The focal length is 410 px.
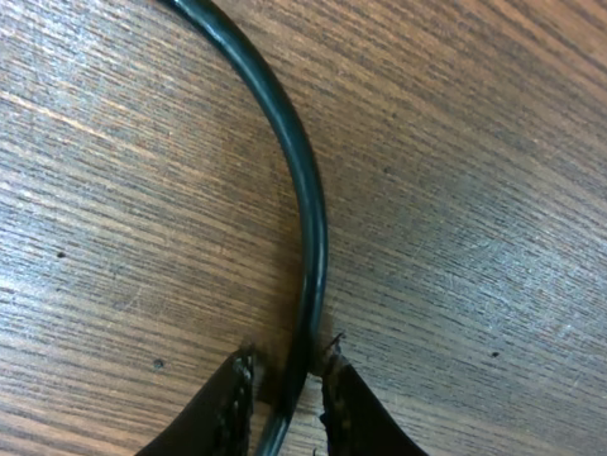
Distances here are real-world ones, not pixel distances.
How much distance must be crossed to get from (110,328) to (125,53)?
2.25 inches

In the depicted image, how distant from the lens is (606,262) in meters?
0.11

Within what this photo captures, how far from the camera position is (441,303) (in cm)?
10.1

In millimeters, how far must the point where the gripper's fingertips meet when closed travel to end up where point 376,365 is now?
23

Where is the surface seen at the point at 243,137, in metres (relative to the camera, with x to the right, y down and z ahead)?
(-0.012, -0.018, 0.082)

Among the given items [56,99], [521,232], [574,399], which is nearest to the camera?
[56,99]

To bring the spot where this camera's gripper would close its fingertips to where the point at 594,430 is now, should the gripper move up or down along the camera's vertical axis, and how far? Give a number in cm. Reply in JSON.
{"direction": "down", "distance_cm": 2.7}

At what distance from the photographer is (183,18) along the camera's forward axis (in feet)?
0.24

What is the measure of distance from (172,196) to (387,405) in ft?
0.25

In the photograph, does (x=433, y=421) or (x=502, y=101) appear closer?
(x=502, y=101)

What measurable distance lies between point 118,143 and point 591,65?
0.10 meters

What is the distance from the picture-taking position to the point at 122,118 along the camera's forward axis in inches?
3.03

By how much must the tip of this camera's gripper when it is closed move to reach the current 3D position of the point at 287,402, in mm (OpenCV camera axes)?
(0, 9, 5)

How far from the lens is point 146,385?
9.5 centimetres

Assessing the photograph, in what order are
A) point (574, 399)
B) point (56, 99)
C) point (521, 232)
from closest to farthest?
point (56, 99), point (521, 232), point (574, 399)

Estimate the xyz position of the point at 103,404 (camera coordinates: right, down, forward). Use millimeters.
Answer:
(-47, 42, 95)

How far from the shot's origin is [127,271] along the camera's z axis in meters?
0.09

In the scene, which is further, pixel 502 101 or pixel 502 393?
pixel 502 393

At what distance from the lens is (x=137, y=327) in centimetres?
9.0

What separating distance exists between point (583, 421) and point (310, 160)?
0.12m

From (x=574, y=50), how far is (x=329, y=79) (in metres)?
0.05

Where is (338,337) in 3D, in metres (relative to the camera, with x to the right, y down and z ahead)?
(0.008, 0.026, 0.099)

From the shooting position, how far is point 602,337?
0.11 m

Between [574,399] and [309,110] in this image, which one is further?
[574,399]

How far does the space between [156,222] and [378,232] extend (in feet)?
0.16

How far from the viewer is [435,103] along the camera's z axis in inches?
3.39

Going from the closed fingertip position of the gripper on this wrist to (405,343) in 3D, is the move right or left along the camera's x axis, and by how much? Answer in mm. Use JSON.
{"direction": "right", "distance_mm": 29}
